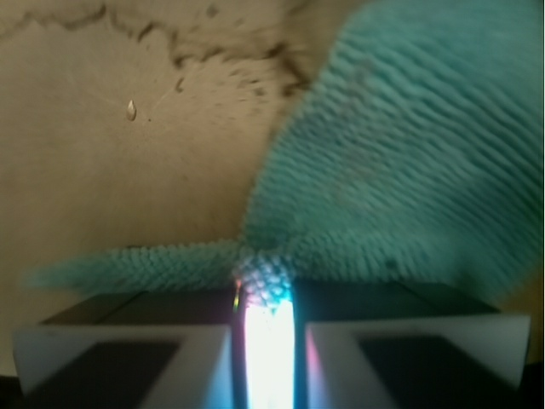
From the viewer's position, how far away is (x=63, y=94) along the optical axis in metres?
0.062

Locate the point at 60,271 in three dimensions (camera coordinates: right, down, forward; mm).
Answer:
(-48, 15, 65)

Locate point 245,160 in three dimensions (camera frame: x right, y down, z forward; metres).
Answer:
(-0.003, -0.011, 0.068)

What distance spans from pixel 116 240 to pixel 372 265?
6.0 cm

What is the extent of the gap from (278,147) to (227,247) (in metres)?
0.025

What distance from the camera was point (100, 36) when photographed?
60 mm

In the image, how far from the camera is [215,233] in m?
0.066

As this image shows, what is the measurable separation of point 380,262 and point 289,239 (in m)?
0.021

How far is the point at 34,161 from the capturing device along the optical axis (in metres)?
0.063

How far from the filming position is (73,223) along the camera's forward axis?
6.5 centimetres

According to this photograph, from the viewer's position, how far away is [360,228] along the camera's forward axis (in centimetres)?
6.2

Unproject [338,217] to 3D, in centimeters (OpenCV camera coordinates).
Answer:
(1.7, 0.2, 6.1)

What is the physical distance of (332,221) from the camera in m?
0.062

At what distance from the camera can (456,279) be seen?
0.063 m

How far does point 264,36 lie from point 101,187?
52mm

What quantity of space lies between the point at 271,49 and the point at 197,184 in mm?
35

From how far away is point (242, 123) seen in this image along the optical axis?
0.218 ft
